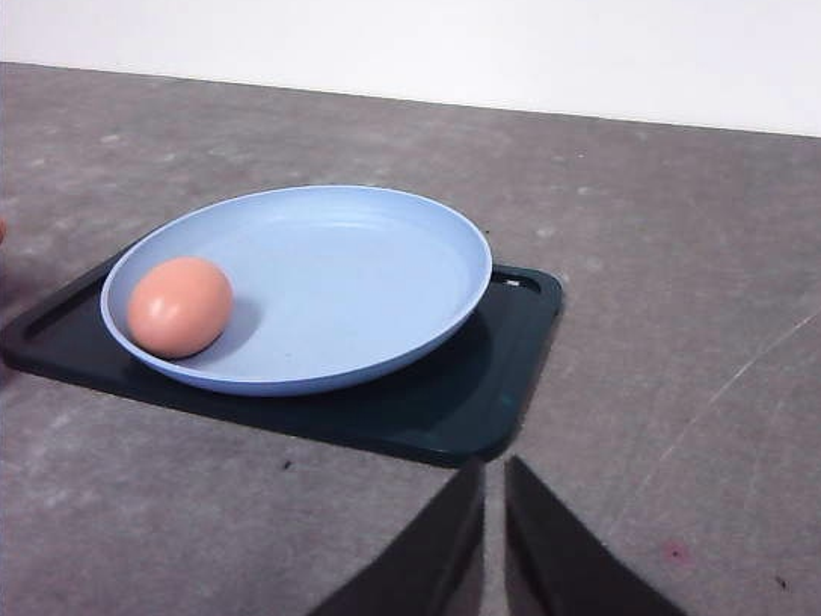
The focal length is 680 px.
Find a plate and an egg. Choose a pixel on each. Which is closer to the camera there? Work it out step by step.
Plate: at (352, 278), depth: about 39.8 cm
Egg: at (181, 304), depth: about 31.8 cm
Depths: 31.8 < 39.8
Closer to the camera: egg
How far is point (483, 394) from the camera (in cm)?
32.1
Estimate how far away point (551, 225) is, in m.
0.491
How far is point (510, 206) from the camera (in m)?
0.518
